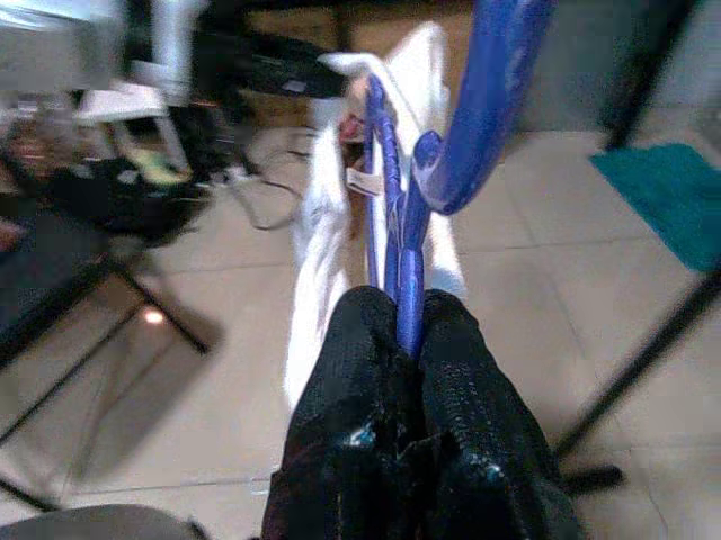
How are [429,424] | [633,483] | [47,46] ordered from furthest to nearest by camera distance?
[633,483] > [47,46] > [429,424]

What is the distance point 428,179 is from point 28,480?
3.832ft

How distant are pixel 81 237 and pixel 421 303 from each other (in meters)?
0.959

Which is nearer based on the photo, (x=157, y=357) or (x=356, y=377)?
(x=356, y=377)

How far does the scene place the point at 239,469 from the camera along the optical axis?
0.882 m

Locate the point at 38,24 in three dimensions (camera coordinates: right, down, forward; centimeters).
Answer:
(-16.0, -11.9, 22.4)

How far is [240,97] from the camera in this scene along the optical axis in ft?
0.875

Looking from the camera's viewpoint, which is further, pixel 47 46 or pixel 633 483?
pixel 633 483

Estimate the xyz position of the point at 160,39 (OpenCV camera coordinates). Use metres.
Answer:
(-0.104, -0.117, 0.234)

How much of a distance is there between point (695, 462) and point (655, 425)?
0.083 metres

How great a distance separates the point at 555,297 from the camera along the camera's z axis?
3.419 ft

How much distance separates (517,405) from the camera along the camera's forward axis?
0.213ft

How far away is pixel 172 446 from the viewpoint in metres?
0.923

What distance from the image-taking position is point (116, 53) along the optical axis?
0.241m

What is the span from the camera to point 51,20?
0.738 ft

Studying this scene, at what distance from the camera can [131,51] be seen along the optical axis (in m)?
0.241

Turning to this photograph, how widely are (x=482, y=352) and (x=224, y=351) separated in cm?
104.4

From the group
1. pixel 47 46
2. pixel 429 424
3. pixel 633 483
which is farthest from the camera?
pixel 633 483

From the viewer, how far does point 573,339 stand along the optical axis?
975 mm

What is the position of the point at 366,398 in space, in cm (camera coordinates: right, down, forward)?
(0.1, 1.8, 6.2)

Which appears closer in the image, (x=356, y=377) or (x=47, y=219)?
(x=356, y=377)

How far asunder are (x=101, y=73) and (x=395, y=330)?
25.3cm

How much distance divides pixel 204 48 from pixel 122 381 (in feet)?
3.227
